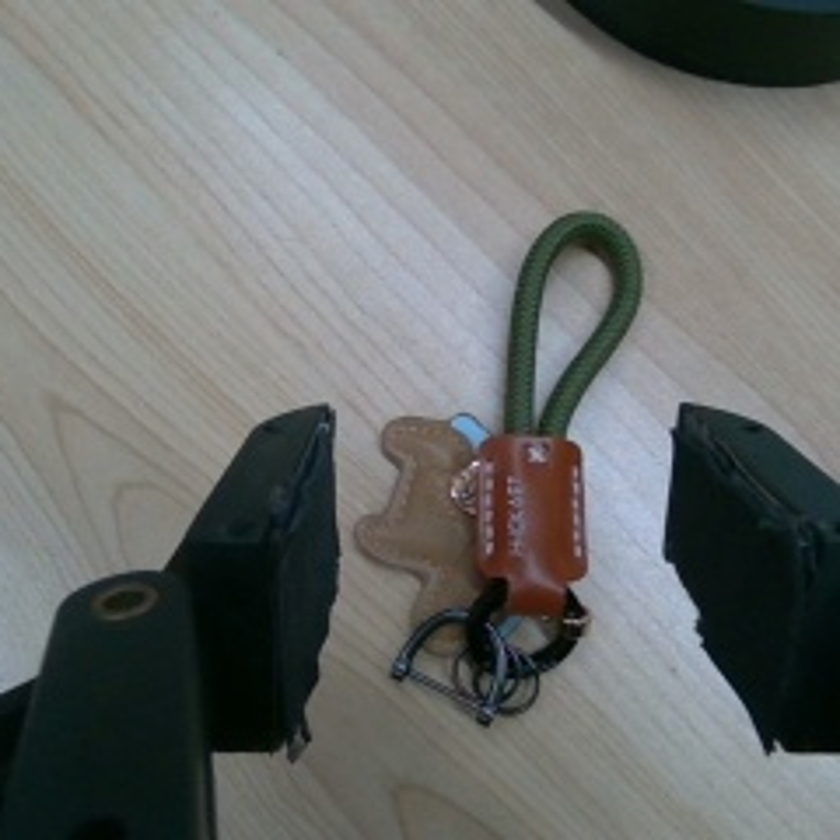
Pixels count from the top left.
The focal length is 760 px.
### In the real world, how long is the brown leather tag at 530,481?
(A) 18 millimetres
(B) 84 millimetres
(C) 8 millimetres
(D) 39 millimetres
(D) 39 millimetres

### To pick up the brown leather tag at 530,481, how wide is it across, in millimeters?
24 millimetres

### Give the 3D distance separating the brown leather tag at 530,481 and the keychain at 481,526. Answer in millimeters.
15 millimetres

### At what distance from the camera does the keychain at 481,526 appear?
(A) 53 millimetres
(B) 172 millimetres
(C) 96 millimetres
(B) 172 millimetres

